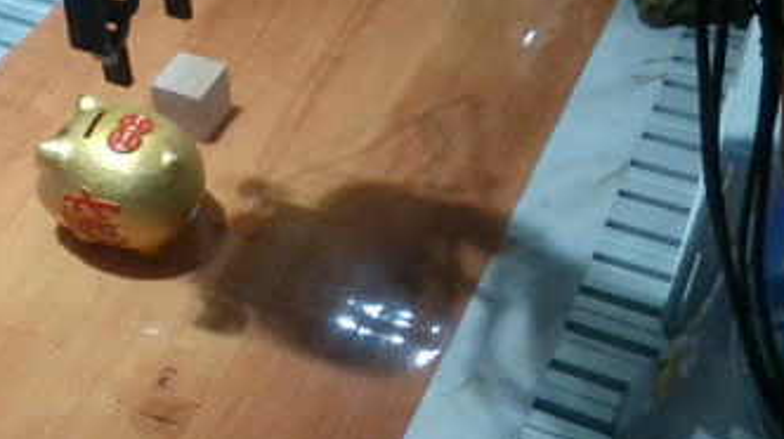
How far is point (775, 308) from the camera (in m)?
0.669
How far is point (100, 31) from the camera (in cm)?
74.6
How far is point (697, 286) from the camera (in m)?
0.728
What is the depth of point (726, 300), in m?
0.693
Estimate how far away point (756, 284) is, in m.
0.679
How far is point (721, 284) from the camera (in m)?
0.700
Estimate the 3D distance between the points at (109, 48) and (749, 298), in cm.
46.1
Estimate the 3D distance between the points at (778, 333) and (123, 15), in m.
0.479
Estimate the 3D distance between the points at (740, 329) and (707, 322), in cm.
2.7
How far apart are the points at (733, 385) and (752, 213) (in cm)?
11.1
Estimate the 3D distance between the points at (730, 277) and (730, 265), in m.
0.008
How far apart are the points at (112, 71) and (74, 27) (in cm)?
5.1
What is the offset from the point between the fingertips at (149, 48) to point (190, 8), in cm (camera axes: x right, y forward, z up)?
3.0, 1.5, 3.4
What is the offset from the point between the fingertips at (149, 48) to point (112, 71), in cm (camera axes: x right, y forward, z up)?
-2.2, -4.6, -2.7
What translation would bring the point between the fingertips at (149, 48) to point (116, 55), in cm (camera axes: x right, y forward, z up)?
-1.7, -5.3, -1.6
